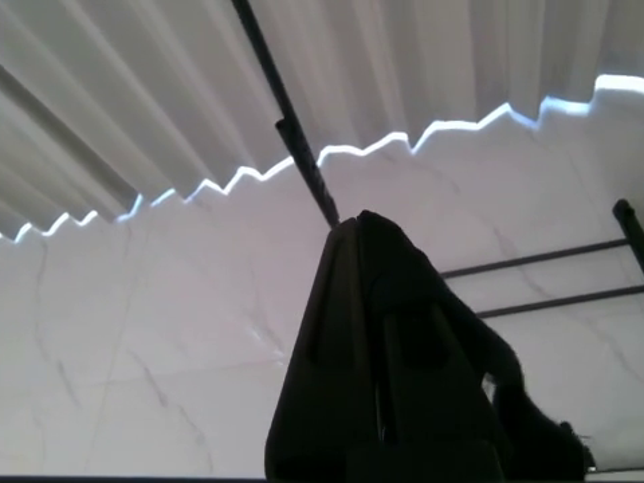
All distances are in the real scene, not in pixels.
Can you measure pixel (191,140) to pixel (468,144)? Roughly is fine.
approximately 0.96 metres
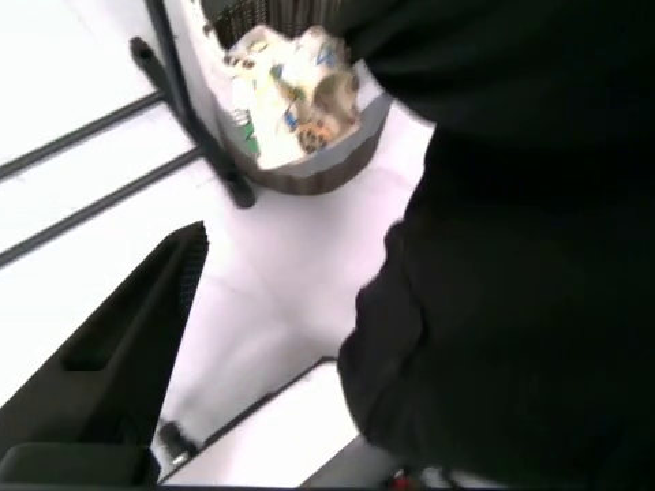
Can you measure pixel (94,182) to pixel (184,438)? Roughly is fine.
approximately 0.51 metres
